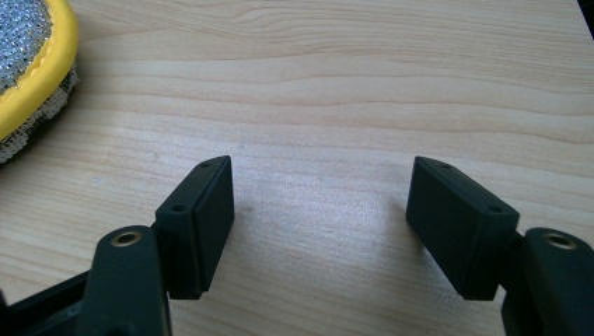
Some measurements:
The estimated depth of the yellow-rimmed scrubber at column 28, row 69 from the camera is 11.0 cm.
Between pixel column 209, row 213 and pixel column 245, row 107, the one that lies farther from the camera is pixel column 245, row 107.
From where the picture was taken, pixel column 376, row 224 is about 10.8 cm away.
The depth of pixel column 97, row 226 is 10.7 cm.
